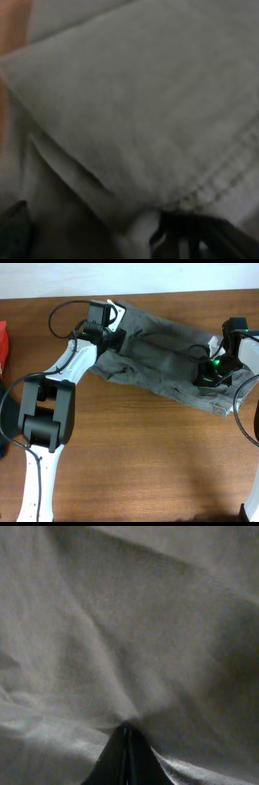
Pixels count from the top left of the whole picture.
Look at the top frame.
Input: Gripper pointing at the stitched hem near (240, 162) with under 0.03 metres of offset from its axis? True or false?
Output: false
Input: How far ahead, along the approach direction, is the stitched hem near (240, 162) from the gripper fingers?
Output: Still 21 millimetres.
